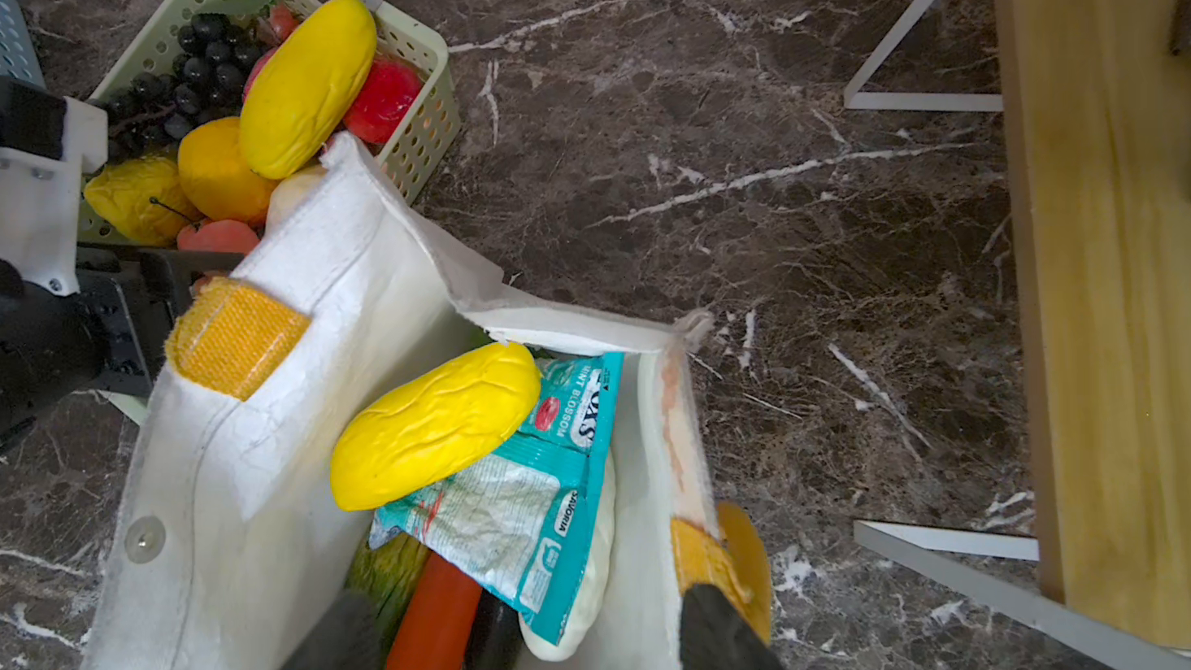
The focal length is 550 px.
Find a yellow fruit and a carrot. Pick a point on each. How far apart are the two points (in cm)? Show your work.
Yellow fruit: pixel (451, 414), depth ≈ 26.4 cm
Carrot: pixel (424, 664), depth ≈ 29.8 cm
Offset in the image plane ≈ 13.6 cm
Depth offset = 29.8 - 26.4 = 3.4 cm
Straight-line distance = sqrt(offset in the image plane^2 + depth offset^2) = sqrt(13.6^2 + 3.4^2) = 14.0 cm
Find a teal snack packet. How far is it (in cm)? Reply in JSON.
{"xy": [506, 519], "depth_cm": 27.5}
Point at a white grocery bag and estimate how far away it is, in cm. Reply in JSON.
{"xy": [234, 542], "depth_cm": 23.2}
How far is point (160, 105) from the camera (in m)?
0.394
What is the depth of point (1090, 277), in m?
0.213
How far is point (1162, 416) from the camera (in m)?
0.201
